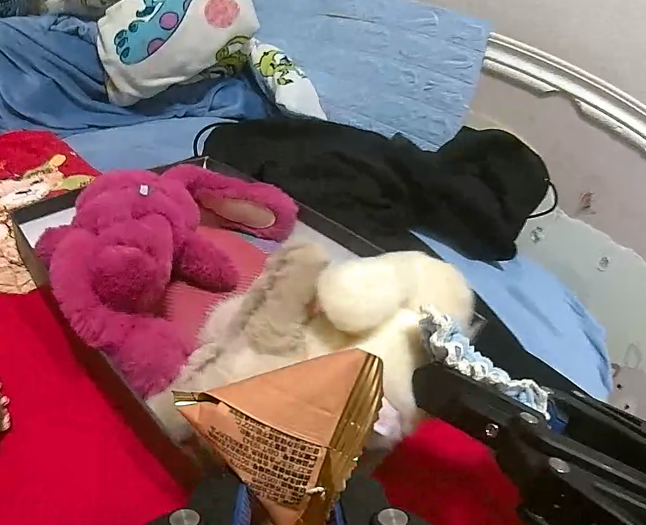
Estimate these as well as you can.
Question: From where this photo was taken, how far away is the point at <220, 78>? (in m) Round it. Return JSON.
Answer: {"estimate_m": 0.83}

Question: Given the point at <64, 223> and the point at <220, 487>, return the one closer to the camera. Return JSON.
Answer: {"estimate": "point at <220, 487>"}

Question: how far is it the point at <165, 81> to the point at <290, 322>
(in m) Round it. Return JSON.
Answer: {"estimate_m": 0.77}

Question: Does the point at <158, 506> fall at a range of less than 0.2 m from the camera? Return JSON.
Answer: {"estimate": true}

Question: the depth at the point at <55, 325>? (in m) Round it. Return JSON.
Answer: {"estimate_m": 0.21}

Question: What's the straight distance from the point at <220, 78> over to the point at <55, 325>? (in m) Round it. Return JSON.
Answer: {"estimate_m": 0.79}

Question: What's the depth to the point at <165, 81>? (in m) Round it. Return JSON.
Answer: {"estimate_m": 0.72}

